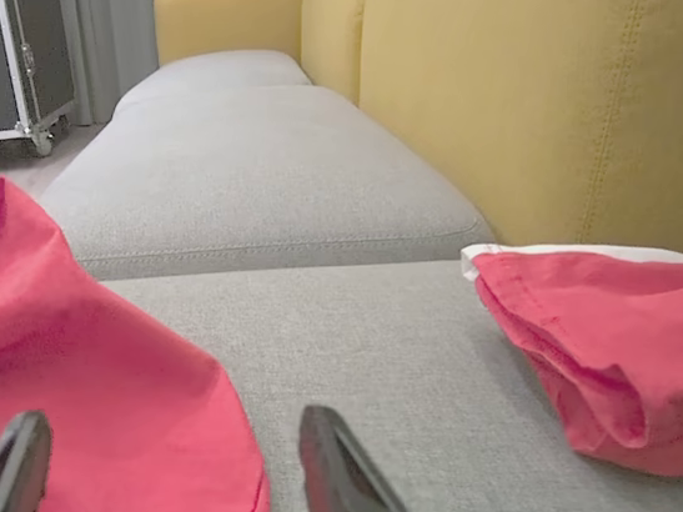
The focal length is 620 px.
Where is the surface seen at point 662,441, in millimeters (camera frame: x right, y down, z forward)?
(107, 64, 235)

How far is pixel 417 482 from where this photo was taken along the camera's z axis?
0.789 feet

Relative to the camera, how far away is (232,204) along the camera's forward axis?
0.677 meters

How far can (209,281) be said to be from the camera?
441mm

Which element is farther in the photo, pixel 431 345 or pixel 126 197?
pixel 126 197

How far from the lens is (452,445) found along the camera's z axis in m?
0.264

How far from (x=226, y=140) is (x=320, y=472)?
865mm

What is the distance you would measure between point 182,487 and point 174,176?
1.928 feet

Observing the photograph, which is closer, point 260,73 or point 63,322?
point 63,322

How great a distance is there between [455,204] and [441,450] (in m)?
0.490

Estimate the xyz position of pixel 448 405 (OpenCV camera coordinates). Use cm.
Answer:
(4.7, 6.7, 29.0)

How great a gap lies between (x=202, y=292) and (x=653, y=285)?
243 millimetres

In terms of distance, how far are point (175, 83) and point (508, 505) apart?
72.50 inches

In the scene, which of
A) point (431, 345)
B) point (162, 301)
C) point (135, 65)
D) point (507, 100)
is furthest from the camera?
point (135, 65)

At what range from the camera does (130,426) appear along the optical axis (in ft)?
0.756

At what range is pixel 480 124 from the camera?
819mm

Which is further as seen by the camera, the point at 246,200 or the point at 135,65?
the point at 135,65

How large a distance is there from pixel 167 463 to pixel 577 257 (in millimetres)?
228

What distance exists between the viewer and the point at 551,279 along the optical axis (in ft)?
1.099

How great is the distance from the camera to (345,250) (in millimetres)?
641

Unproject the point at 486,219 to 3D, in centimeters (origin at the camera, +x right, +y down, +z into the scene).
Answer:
(15.5, -3.7, 78.1)

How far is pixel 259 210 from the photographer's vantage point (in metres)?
0.668

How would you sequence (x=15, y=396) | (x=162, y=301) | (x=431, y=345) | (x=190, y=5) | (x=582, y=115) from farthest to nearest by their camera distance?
(x=190, y=5) > (x=582, y=115) > (x=162, y=301) > (x=431, y=345) > (x=15, y=396)
